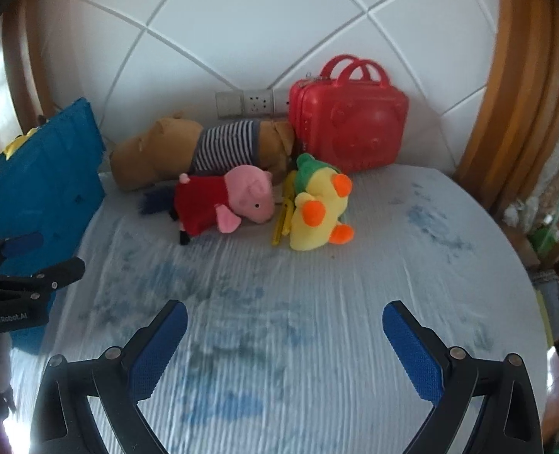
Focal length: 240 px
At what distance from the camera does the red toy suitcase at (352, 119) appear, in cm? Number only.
45.1
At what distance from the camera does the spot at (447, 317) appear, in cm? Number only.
32.7
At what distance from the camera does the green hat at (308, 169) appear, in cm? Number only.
43.4
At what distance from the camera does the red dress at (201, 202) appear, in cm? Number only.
42.6
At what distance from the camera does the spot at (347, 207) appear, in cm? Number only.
51.6
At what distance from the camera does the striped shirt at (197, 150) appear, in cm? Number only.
50.6
